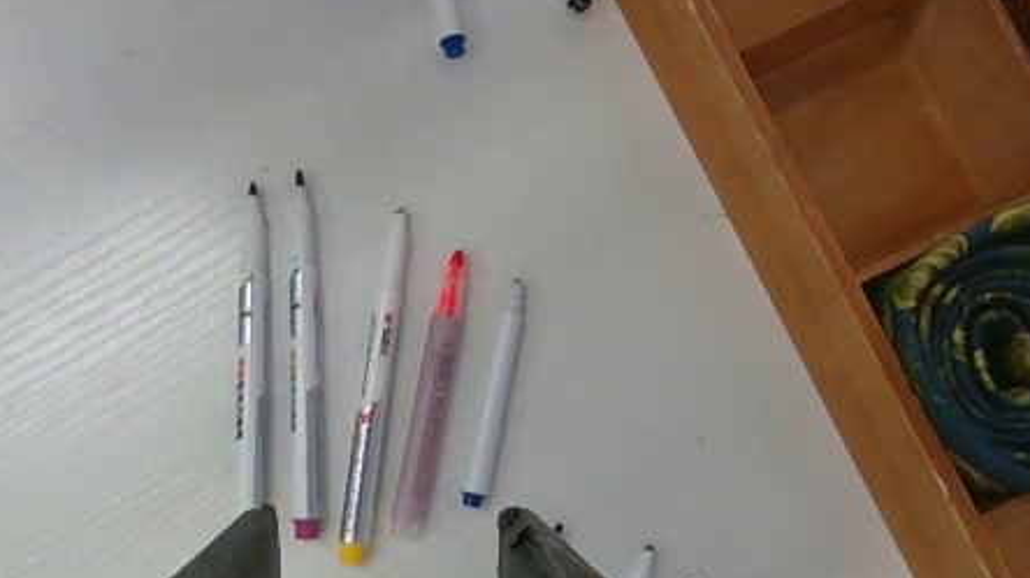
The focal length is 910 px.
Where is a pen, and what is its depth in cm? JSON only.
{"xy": [360, 493], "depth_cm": 32.2}
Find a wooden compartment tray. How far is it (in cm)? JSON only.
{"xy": [866, 105], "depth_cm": 33.1}
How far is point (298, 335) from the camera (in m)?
0.327
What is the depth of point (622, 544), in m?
0.326
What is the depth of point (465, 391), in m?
0.330
